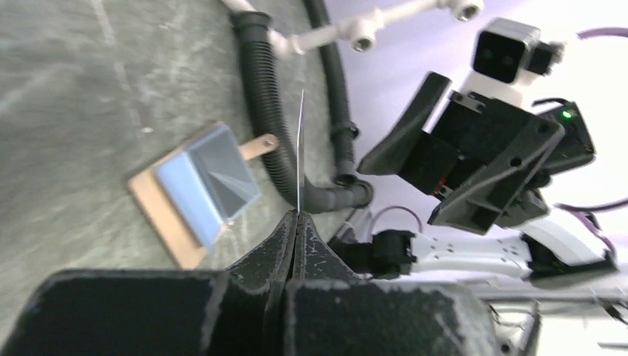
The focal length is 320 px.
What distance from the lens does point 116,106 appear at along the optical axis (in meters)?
0.276

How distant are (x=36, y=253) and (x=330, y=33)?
44.8cm

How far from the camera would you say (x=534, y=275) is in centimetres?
52.5

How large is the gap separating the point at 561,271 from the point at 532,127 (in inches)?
15.30

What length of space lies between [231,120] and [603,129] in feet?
2.559

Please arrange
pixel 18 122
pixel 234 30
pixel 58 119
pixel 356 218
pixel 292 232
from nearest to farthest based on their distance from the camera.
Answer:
pixel 292 232, pixel 18 122, pixel 58 119, pixel 234 30, pixel 356 218

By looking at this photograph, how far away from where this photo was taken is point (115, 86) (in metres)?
0.278

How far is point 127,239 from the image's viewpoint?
0.265 metres

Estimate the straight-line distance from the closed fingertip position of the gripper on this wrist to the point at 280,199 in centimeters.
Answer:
34.9

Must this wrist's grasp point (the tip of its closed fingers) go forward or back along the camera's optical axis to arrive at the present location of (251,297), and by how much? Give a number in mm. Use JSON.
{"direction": "back", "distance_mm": 108}

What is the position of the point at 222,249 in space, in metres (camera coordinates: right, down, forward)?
(-0.104, 0.079, 0.365)

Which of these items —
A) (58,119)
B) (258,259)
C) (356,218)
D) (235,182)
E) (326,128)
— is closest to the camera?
(258,259)

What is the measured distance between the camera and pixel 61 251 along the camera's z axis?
222 mm

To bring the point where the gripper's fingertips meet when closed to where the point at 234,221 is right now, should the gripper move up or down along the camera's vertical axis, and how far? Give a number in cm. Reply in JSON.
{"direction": "down", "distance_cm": 3.3}

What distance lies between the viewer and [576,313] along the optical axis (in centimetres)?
76.4

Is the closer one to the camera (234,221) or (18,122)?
(18,122)

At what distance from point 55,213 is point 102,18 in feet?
0.572

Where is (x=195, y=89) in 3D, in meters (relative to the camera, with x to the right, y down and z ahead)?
(-0.136, -0.104, 0.367)

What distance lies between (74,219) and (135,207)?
0.163 feet

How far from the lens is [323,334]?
3.0 cm

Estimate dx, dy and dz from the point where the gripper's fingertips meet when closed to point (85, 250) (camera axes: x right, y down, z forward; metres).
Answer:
(-0.163, 0.035, 0.086)

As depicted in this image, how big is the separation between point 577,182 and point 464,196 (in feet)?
2.287

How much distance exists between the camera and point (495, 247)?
55.4 cm

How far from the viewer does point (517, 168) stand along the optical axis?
0.773ft

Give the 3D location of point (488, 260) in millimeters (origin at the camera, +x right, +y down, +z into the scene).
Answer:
(300, 138, 542)

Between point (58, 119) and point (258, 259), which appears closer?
point (258, 259)

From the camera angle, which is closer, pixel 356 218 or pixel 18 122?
pixel 18 122
